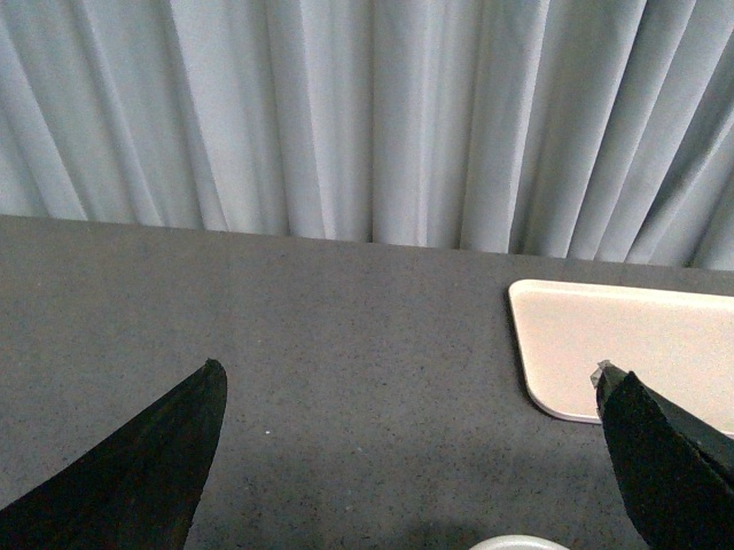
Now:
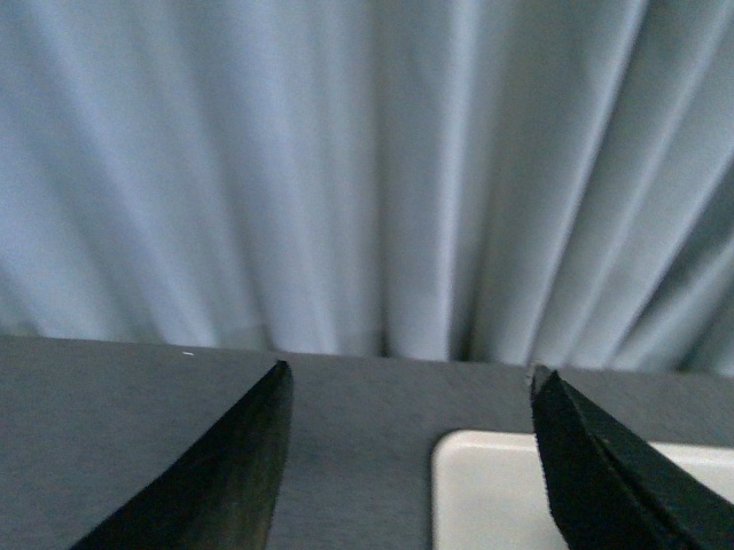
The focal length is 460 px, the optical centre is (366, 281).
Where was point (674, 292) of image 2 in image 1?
[675, 196]
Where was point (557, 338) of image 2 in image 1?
[592, 234]
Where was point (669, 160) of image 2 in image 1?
[667, 92]
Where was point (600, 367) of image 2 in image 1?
[622, 260]
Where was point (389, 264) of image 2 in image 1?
[475, 174]
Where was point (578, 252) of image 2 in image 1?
[608, 160]
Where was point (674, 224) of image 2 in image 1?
[672, 138]
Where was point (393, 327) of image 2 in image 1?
[472, 227]
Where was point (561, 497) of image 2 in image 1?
on the gripper
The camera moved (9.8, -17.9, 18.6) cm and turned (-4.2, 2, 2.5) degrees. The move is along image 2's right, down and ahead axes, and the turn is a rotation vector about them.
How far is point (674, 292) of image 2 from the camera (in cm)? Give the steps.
Match in image 1: (675, 196)
Lens distortion: small
Corrected for the turn = (675, 196) rotated by (4.2, -2, -2.5) degrees = (653, 150)
Shift in y = 150 - 292 = -142 px
Pixels from centre = 150 - 281 = -131 px
Depth = (focal length × move down - pixels from centre × move ahead) / shift = (460 × (-17.9) - (-131) × 18.6) / (-142) = (-8234 - (-2436.6)) / (-142) = -5797.4 / (-142) = 40.8 cm
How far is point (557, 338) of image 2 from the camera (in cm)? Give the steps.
Match in image 1: (592, 234)
Lens distortion: small
Corrected for the turn = (592, 234) rotated by (4.2, -2, -2.5) degrees = (572, 191)
Shift in y = 191 - 338 = -147 px
Pixels from centre = 191 - 281 = -90 px
Depth = (focal length × move down - pixels from centre × move ahead) / shift = (460 × (-17.9) - (-90) × 18.6) / (-147) = (-8234 - (-1674)) / (-147) = -6560 / (-147) = 44.6 cm
